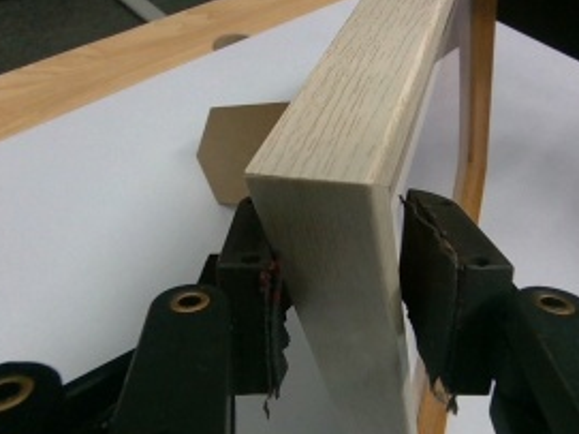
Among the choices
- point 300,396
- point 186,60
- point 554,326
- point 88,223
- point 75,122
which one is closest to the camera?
point 554,326

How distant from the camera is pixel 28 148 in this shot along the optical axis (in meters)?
0.315

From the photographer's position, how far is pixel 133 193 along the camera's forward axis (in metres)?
0.301

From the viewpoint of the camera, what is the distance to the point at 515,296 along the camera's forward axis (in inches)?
2.75

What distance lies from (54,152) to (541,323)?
32.4cm

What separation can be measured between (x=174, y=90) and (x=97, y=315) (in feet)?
0.650

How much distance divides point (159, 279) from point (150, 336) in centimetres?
20.8

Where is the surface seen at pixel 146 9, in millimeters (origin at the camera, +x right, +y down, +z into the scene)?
(-475, -690, 1546)

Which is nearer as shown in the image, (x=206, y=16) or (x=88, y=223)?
(x=88, y=223)

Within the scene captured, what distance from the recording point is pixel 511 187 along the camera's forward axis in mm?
343

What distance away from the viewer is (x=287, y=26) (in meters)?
0.454

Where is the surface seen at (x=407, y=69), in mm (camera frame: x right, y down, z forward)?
(24, -30, 92)

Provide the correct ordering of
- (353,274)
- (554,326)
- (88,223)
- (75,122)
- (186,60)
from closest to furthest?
(554,326), (353,274), (88,223), (75,122), (186,60)

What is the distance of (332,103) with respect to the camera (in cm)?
8.7

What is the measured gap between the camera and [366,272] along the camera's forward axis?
3.26 inches

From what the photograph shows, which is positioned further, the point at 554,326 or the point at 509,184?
the point at 509,184

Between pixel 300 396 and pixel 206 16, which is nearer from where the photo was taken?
pixel 300 396

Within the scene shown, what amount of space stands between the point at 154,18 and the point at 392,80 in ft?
5.360

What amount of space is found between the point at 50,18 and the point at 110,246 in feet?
5.079

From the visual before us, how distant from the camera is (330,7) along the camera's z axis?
49.0cm

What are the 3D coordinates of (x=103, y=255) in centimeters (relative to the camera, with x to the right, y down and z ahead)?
(-10.7, 2.2, 27.0)

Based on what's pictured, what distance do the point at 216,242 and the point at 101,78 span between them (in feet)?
0.700

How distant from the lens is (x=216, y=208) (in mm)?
301
